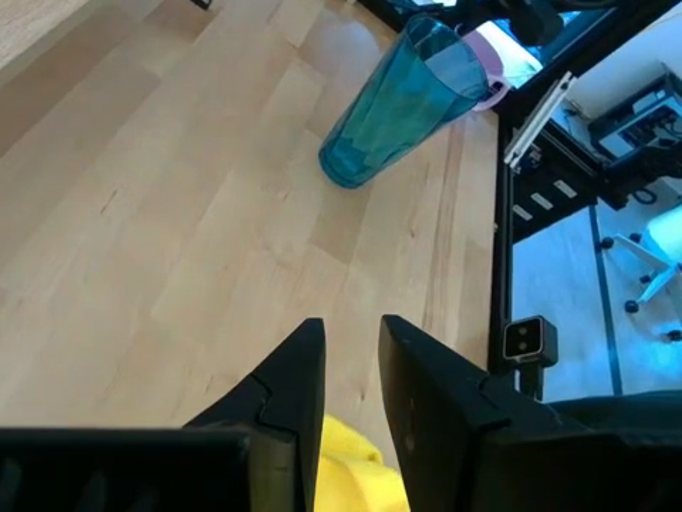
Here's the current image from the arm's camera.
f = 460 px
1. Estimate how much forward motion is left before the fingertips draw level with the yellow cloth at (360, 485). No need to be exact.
~15 cm.
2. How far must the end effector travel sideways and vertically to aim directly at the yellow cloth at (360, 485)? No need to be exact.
Right by 3 cm; down by 20 cm.
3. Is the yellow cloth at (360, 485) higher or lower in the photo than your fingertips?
Lower.
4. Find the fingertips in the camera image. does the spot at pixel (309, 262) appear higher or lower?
Higher.
